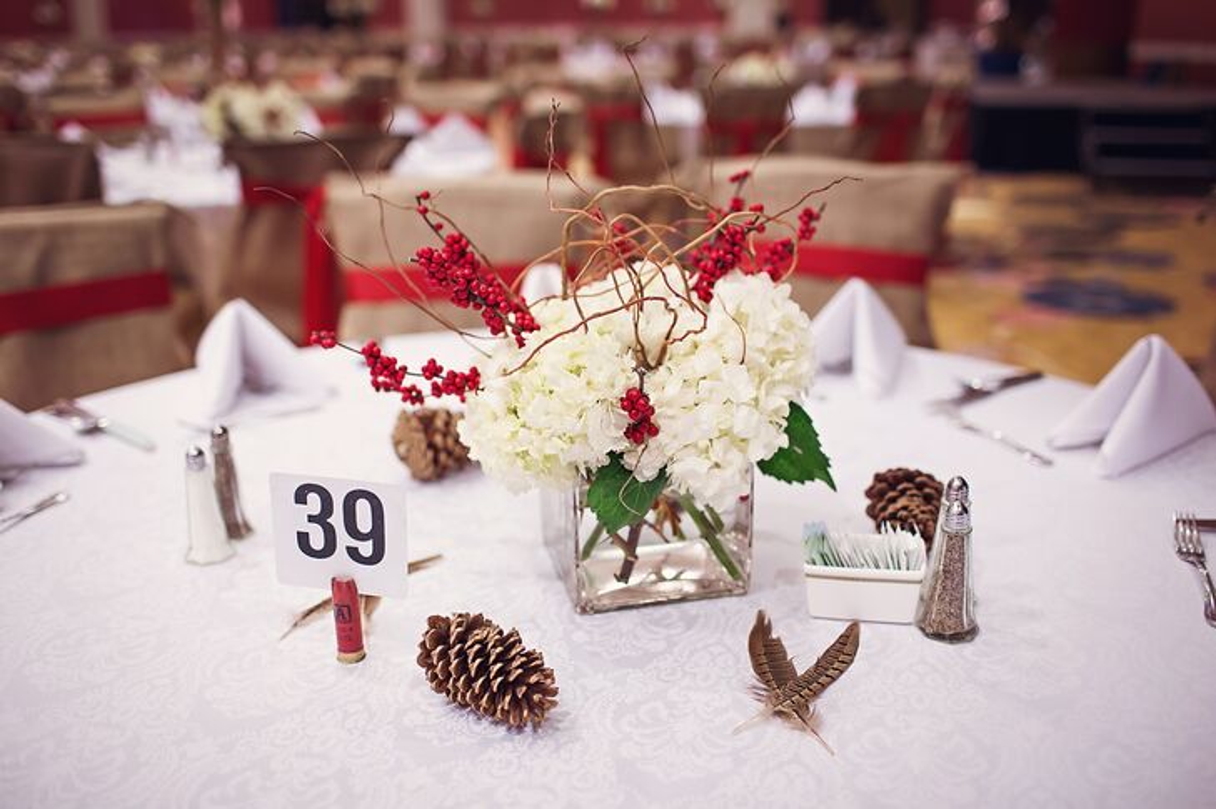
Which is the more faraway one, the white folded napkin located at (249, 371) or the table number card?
The white folded napkin.
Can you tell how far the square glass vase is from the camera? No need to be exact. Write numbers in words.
One hundred twenty-six centimetres.
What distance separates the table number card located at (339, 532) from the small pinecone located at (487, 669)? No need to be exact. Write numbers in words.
Sixteen centimetres.
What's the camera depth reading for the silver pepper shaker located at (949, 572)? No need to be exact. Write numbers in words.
One hundred seventeen centimetres.
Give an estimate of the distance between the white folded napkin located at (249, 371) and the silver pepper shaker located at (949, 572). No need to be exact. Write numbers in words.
Seventy-seven centimetres.
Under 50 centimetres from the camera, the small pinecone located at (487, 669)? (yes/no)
No.
